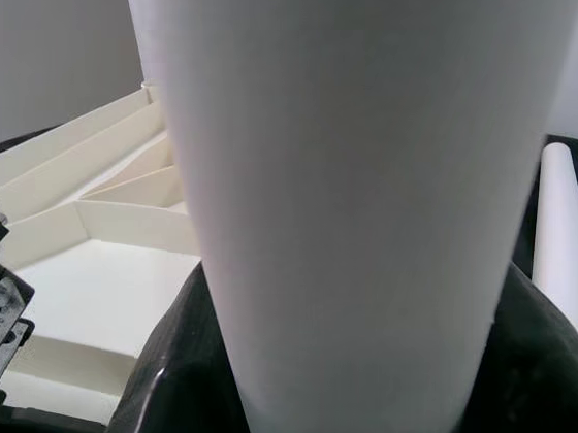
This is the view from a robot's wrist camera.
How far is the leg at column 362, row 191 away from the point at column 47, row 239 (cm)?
Approx. 30.8 centimetres.
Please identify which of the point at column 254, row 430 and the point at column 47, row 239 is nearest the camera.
The point at column 254, row 430.
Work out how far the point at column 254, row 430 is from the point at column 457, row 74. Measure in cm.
Approx. 5.7 centimetres.
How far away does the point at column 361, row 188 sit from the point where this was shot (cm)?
Approx. 5.3 centimetres.
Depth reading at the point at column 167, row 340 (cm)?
Approx. 6.1 centimetres.
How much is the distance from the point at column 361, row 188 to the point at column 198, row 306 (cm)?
Approx. 3.1 centimetres.
